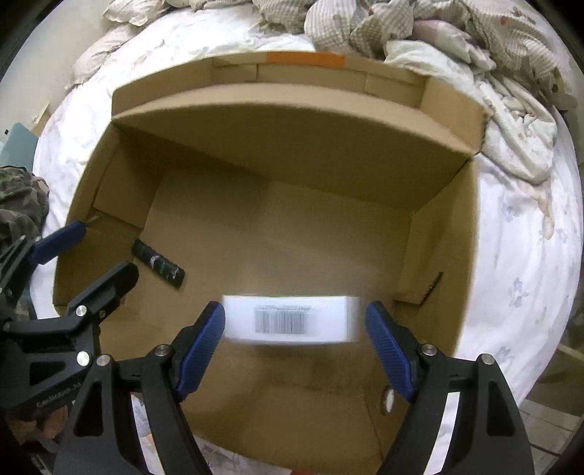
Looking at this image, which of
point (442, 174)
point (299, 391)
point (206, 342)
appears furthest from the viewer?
point (299, 391)

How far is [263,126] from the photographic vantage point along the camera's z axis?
0.407ft

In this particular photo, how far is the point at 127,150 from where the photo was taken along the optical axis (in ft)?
0.539

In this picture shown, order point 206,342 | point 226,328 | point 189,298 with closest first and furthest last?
point 206,342 → point 226,328 → point 189,298

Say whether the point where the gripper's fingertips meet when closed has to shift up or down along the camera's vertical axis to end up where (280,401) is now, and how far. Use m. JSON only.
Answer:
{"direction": "down", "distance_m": 0.082}

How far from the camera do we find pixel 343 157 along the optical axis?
5.33 inches

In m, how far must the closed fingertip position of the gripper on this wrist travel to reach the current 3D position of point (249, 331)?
0.033

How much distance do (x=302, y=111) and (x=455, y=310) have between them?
12.5 cm

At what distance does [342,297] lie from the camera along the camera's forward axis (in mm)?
127

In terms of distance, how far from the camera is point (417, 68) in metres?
0.168

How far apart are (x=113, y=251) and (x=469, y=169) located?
0.991ft

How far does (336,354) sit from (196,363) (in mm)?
132

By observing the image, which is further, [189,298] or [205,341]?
[189,298]

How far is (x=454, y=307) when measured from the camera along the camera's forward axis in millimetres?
83

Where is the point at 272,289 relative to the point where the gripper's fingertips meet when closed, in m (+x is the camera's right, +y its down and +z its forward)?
(-0.020, 0.002, 0.058)

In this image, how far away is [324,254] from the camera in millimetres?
188

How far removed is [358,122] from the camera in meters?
0.099

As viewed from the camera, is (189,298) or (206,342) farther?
(189,298)

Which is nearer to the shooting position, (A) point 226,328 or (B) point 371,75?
(A) point 226,328

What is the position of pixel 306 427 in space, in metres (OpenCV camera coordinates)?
(0.008, 0.118, 0.108)

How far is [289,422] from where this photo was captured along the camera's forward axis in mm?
113

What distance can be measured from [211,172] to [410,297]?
0.708 feet

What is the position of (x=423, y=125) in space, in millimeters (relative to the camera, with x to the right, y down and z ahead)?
(80, -73, 108)

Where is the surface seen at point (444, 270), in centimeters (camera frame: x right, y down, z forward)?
(8.3, 1.5, 10.3)

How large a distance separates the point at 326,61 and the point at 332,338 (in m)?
0.287

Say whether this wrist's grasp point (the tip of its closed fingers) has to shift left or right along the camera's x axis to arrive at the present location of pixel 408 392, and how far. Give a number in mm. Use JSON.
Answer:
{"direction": "right", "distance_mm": 38}

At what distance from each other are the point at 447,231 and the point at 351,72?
0.720ft
